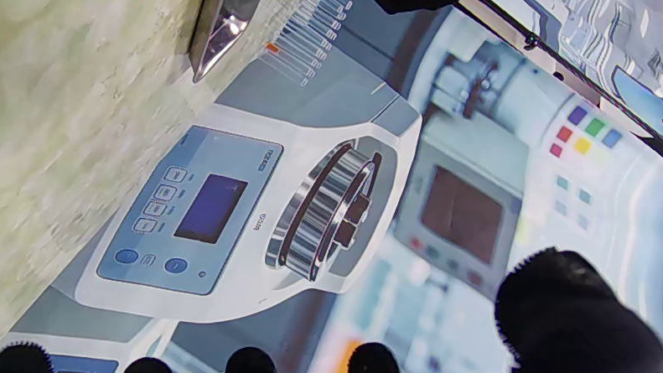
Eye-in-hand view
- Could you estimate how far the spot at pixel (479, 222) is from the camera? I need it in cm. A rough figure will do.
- Roughly 97 cm.
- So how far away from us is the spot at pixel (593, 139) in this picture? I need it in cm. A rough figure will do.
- Roughly 128 cm.
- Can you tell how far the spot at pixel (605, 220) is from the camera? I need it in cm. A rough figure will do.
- Roughly 118 cm.
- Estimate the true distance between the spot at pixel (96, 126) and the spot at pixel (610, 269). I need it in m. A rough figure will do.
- Roughly 1.10 m.
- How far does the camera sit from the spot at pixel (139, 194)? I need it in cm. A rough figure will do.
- Roughly 67 cm.
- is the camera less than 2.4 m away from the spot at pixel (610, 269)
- Yes.
